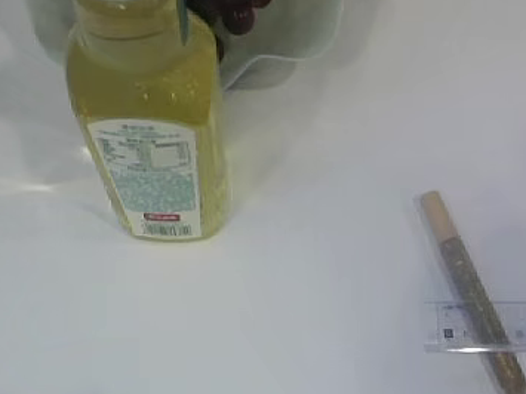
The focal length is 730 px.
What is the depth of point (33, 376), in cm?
38.1
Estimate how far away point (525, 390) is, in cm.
39.8
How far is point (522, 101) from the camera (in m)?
0.473
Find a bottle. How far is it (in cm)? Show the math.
Position in the image: (142, 77)
Opposite edges: (72, 100), (219, 87)
Size in pixels = sqrt((219 - 72)^2 + (100 - 87)^2) = 148 px
Physical size ≈ 5.9 cm
Depth = focal length * physical size / size in pixels = 730 * 5.9 / 148 = 29.1 cm
